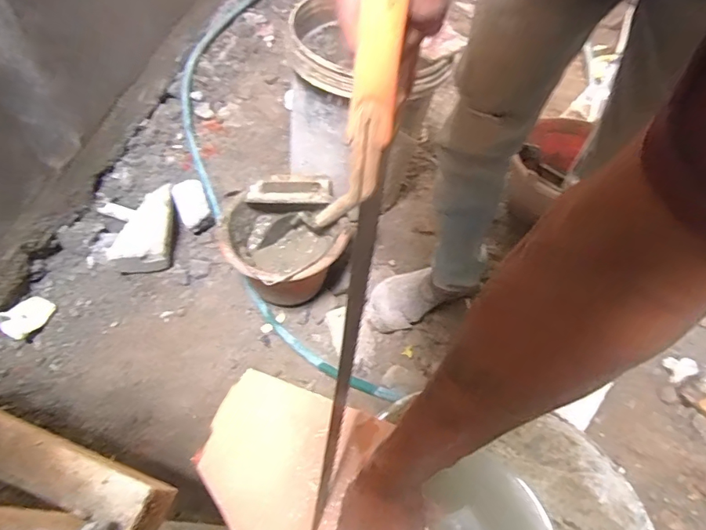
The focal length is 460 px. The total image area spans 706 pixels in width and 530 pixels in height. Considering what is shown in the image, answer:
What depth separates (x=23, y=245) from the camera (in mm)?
927

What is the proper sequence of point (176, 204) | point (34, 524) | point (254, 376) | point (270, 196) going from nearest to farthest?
point (34, 524) → point (254, 376) → point (270, 196) → point (176, 204)

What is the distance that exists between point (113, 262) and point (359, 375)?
579 millimetres

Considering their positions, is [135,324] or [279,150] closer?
[135,324]

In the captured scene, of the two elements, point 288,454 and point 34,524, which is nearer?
point 34,524

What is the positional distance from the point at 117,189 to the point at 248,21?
2.595 ft

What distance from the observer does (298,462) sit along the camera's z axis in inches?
18.31

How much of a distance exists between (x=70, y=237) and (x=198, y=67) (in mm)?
671

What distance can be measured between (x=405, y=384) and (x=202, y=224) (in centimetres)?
58.9

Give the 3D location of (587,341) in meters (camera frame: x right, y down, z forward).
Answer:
(0.106, 0.035, 0.222)

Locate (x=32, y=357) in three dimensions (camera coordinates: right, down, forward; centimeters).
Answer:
(-67.0, 19.3, 91.5)

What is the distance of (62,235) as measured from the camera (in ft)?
3.349

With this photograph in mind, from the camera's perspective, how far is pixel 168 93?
130.0 centimetres

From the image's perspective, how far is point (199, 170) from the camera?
3.826ft

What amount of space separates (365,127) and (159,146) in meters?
1.093

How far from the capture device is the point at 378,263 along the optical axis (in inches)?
40.73

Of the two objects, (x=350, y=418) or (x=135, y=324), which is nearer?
(x=350, y=418)

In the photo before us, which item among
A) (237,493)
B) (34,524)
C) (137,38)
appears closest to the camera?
(34,524)

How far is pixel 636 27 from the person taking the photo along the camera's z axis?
50.3 centimetres

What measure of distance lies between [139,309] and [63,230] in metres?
0.271

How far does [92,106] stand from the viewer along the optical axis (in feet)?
3.368

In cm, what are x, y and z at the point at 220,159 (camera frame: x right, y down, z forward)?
(-35.2, -28.0, 120.4)

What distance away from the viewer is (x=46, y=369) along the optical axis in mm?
909
